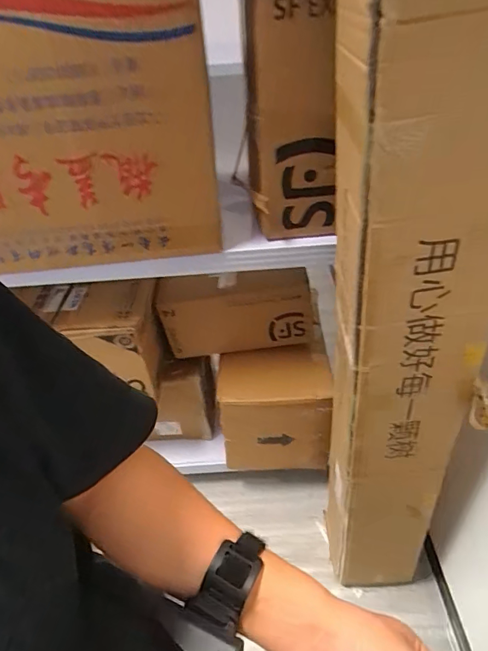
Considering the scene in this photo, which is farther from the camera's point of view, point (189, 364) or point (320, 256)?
point (189, 364)

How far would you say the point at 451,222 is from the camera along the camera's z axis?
51.0 centimetres

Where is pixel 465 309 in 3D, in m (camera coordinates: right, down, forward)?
(0.307, -0.022, 0.598)

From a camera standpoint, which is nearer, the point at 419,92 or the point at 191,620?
the point at 191,620

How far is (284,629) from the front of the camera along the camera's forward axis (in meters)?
0.307

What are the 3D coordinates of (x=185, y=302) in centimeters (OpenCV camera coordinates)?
(-15.2, -6.0, 111.9)

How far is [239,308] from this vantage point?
3.754ft

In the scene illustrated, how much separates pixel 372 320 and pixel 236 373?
66.4 cm

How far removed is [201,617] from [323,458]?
0.980 meters

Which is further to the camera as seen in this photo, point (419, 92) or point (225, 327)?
point (225, 327)

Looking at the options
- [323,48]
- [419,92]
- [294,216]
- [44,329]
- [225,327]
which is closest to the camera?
[44,329]

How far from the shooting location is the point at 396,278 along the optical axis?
22.07 inches

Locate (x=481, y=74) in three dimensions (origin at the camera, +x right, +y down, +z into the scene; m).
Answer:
(0.274, -0.290, 0.498)

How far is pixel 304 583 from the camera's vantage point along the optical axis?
32.4cm

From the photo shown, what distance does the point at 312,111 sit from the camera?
2.625ft

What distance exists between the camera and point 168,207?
766 mm

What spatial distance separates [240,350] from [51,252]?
58.1 centimetres

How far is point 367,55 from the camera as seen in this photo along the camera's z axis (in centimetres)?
43.9

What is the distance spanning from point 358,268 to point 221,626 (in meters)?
0.421

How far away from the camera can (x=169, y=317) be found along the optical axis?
1.114m

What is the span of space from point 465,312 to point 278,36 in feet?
1.624

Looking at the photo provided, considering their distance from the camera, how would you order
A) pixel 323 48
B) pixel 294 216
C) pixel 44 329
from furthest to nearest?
pixel 294 216 → pixel 323 48 → pixel 44 329

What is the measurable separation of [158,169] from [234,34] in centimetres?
58.9
